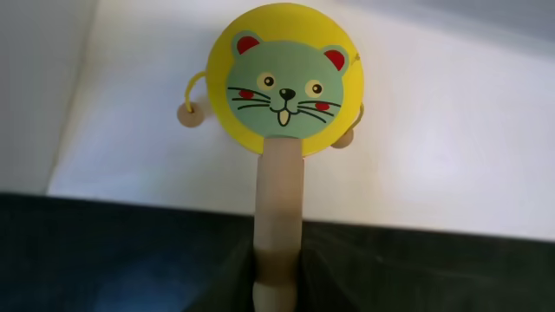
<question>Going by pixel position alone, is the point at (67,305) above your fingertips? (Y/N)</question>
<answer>N.</answer>
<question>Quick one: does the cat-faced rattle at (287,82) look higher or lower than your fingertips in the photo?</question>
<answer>Higher.</answer>
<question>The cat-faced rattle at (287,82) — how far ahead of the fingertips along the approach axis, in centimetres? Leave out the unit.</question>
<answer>2</answer>
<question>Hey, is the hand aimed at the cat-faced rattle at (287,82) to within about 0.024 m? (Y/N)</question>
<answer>N.</answer>
